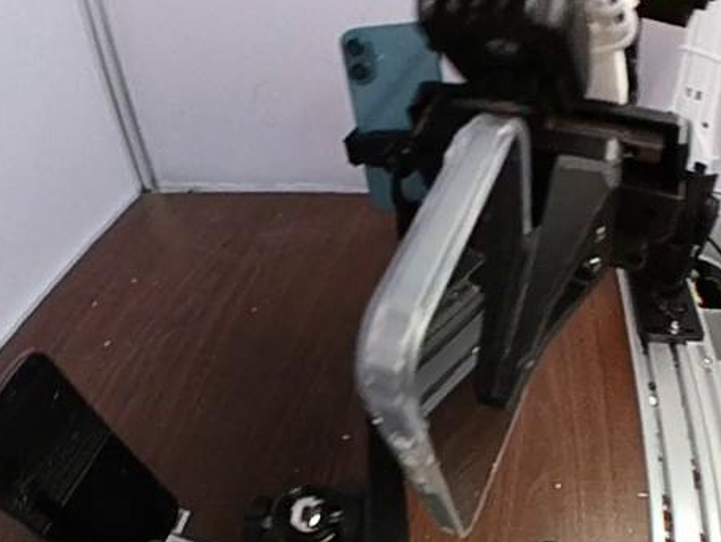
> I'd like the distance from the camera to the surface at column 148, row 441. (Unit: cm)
Roughly 43.3cm.
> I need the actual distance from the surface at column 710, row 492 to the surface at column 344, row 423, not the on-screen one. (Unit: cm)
About 30.8cm, straight-line.
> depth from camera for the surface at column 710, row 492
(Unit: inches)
About 13.0in.
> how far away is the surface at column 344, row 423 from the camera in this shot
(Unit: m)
Roughly 0.432m.
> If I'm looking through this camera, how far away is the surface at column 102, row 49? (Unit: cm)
Somewhere near 73.1cm.
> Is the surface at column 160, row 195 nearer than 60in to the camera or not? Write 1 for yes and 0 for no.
1
